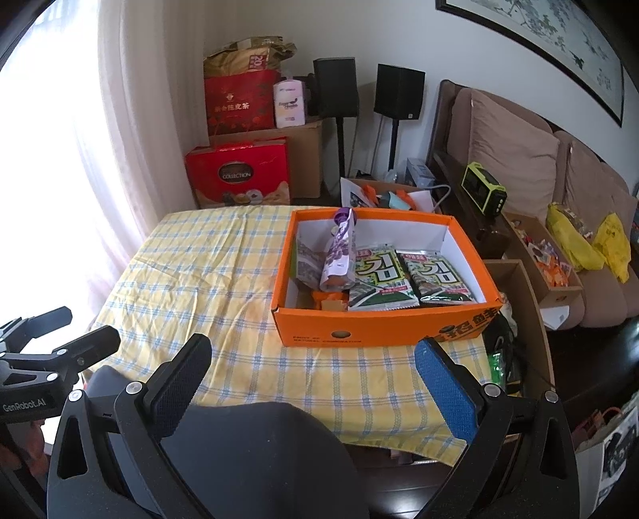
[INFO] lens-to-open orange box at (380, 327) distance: 23.0cm
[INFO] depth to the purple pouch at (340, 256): 27.4cm
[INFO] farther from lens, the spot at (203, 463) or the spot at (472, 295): The spot at (472, 295)
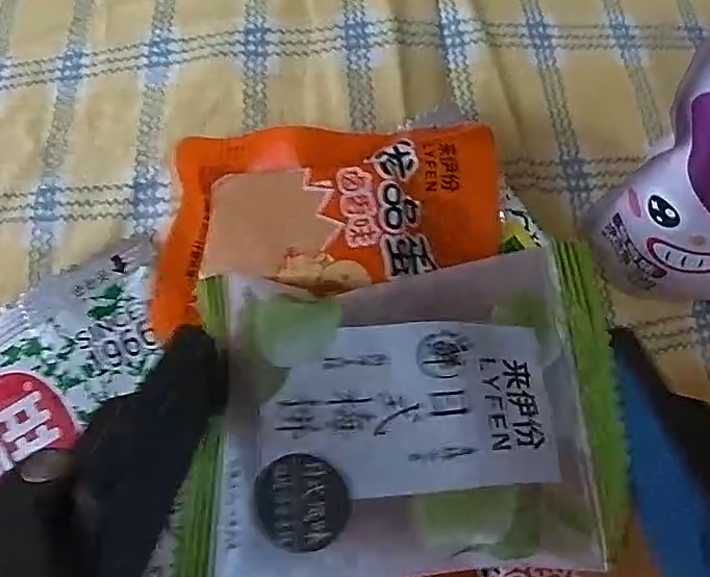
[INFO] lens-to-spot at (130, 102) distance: 16.7cm
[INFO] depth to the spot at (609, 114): 17.1cm
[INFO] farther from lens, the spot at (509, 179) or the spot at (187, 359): The spot at (509, 179)
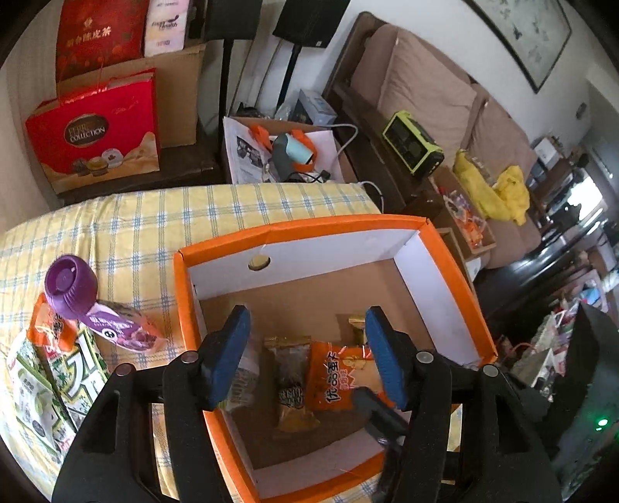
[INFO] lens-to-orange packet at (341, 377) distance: 17.6cm
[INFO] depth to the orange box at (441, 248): 22.5cm
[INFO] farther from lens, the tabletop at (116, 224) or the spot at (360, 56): The spot at (360, 56)
